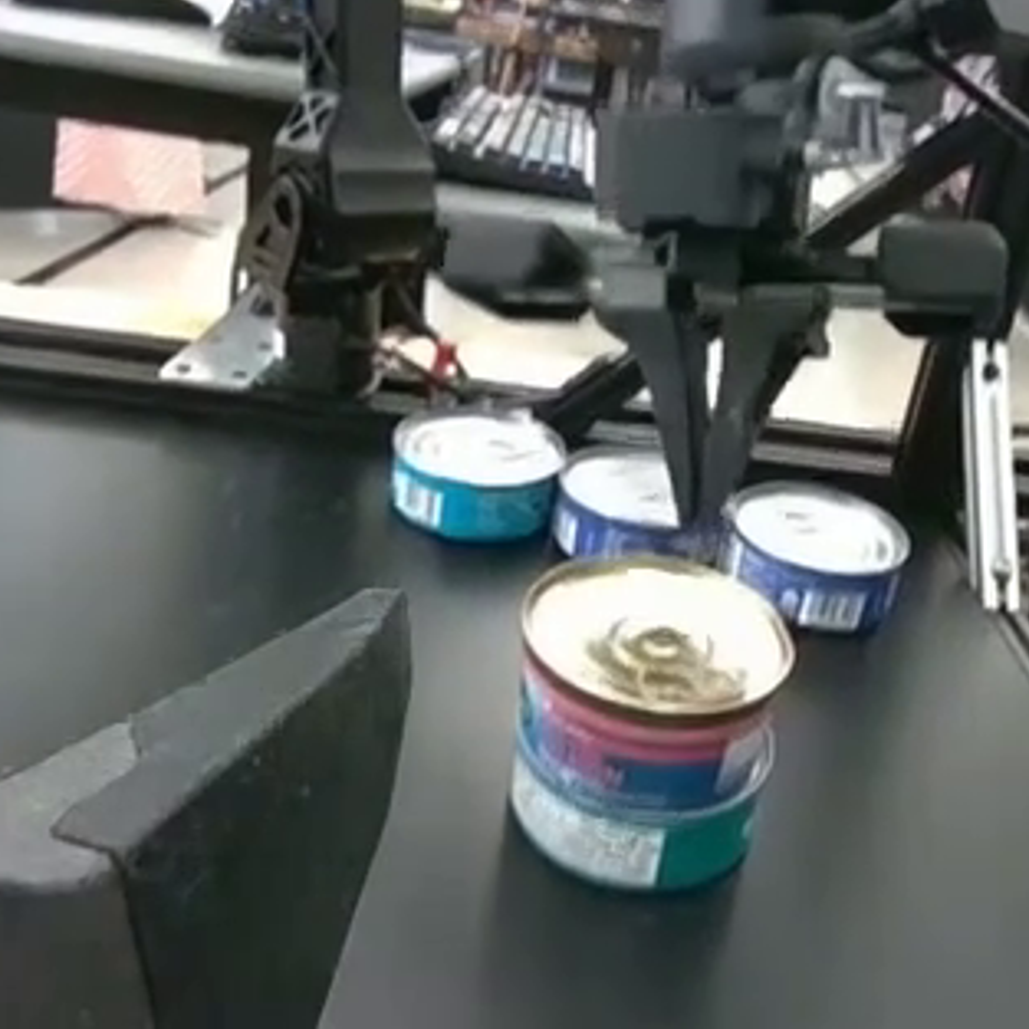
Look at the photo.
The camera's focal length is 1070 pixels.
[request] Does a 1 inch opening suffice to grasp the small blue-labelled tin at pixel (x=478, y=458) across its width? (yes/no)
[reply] no
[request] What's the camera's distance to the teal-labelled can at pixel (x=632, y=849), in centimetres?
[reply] 32.1 centimetres
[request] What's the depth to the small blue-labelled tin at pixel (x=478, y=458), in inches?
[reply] 20.7 inches
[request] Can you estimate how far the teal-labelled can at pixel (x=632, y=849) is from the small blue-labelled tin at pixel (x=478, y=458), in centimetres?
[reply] 24.9 centimetres
